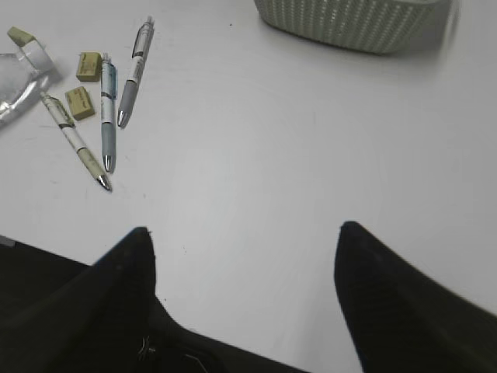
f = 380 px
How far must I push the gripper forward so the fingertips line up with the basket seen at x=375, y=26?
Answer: 29.8 centimeters.
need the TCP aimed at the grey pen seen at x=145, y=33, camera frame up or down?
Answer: Up.
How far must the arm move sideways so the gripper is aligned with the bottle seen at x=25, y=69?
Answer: 24.5 centimeters to the left.
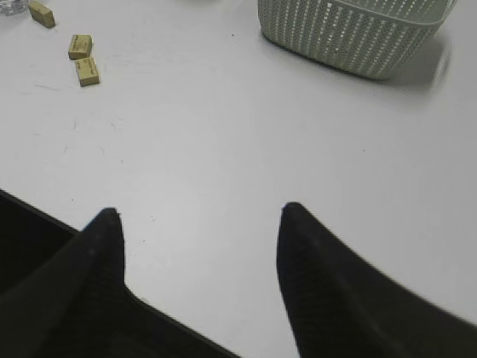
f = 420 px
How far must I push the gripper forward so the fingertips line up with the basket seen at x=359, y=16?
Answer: 33.2 centimeters.
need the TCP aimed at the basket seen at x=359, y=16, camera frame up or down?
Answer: Up.
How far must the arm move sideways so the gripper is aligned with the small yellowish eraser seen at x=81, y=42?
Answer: 13.4 centimeters to the left.
